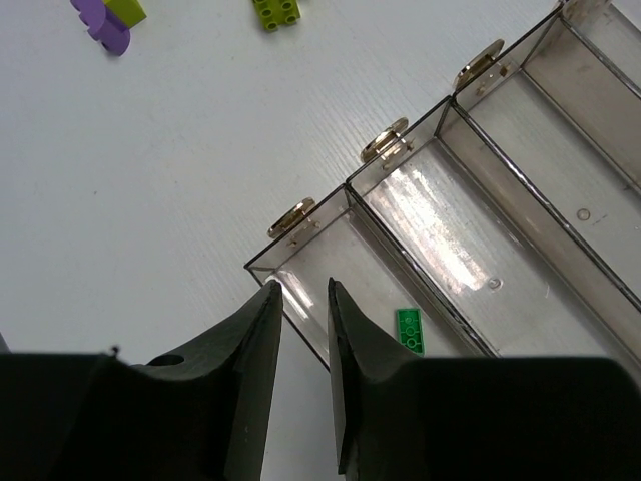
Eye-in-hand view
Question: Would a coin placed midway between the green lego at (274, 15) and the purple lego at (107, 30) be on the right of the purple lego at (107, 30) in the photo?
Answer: yes

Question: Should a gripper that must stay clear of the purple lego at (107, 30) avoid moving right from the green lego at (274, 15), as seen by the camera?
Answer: no

